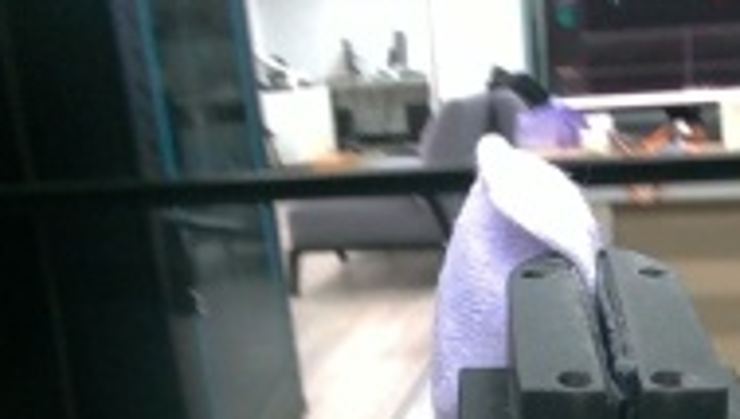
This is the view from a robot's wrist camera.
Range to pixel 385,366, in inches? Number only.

102.7

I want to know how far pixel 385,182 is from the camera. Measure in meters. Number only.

1.134

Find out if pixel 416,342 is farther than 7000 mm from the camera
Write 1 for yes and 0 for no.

0

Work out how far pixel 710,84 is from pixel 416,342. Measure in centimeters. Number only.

141.6

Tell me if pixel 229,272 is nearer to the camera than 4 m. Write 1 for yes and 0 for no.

1

